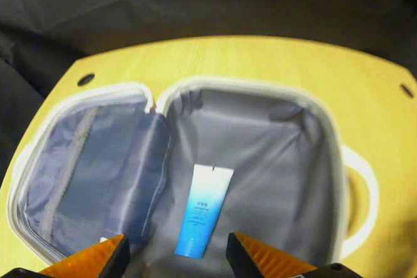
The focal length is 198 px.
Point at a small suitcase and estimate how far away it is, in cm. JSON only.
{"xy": [318, 135], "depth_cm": 19.4}
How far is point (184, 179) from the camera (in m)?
0.24
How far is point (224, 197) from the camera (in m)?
0.22
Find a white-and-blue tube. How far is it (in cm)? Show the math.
Location: (203, 210)
Endpoints: (185, 207), (218, 215)
Size in pixels = sqrt((218 - 185)^2 + (215 - 207)^2) = 34 px
Actual size: about 3.8 cm
Depth = focal length * actual size / size in pixels = 198 * 3.8 / 34 = 22.1 cm
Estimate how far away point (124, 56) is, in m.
0.44
